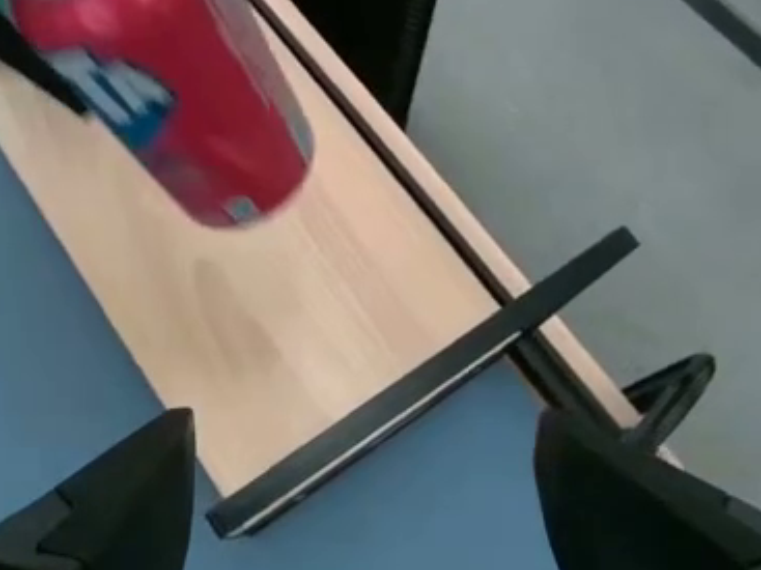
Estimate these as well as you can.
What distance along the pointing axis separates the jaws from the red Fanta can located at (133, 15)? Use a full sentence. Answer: The red Fanta can lies ahead of the gripper tips, along the gripper axis, by 4 inches.
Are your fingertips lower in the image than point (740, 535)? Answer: No.
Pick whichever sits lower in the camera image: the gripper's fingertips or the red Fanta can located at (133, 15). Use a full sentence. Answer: The gripper's fingertips are lower in the camera image.
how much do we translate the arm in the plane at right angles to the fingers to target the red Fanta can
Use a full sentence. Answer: Before approaching the red Fanta can, the arm must first move 2 inches left and 3 inches up.
